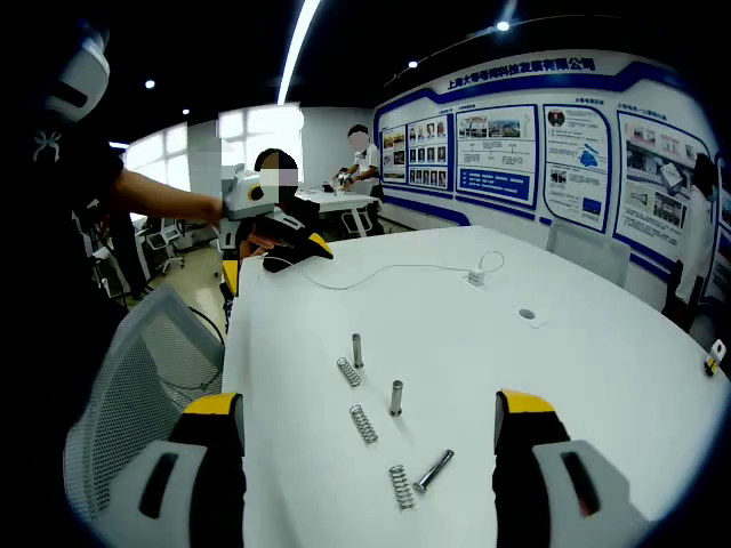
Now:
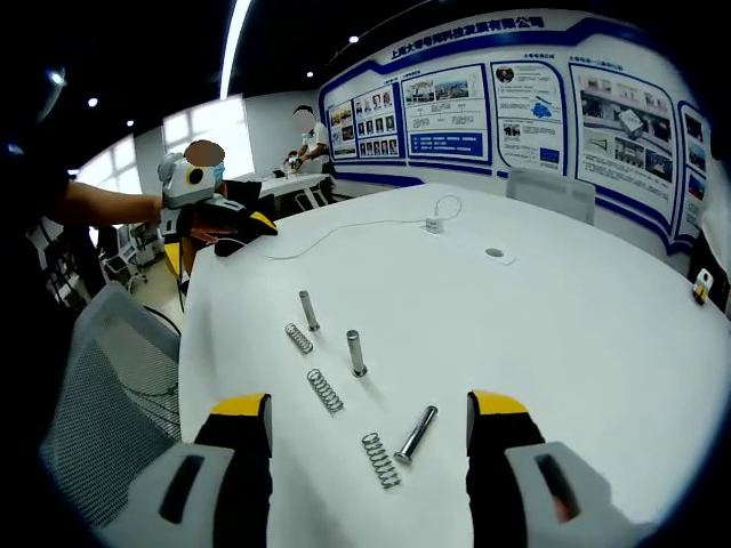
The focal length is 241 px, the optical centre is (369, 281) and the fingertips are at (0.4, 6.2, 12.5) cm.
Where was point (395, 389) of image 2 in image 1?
[423, 430]
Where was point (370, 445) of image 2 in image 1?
[396, 474]
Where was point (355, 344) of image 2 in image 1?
[398, 391]
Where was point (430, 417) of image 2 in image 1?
[447, 458]
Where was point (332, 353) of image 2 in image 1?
[373, 391]
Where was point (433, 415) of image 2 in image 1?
[449, 457]
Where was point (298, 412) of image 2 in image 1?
[337, 440]
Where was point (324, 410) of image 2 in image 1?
[361, 440]
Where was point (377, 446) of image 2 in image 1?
[401, 476]
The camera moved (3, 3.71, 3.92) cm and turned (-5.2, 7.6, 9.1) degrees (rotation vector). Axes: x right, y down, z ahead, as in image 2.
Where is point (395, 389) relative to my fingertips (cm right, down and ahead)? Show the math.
Same point in image 1: (423, 430)
Lens distortion: too large to triangulate
Estimated depth ~ 22.4 cm
Right of the camera ~ 2.6 cm
Down from the camera ~ 10.9 cm
Offset = (right, down, depth) - fingertips = (2.6, 10.9, 22.4) - (0.4, 6.2, 12.5) = (2.2, 4.7, 9.9) cm
Between the fingers? no
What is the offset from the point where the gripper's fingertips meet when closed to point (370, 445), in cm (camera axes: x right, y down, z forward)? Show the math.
Same point in image 1: (396, 474)
Lens distortion: too large to triangulate
Estimated depth ~ 17.3 cm
Right of the camera ~ 0.1 cm
Down from the camera ~ 14.2 cm
Offset = (right, down, depth) - fingertips = (0.1, 14.2, 17.3) - (0.4, 6.2, 12.5) = (-0.3, 8.0, 4.8) cm
Between the fingers? no
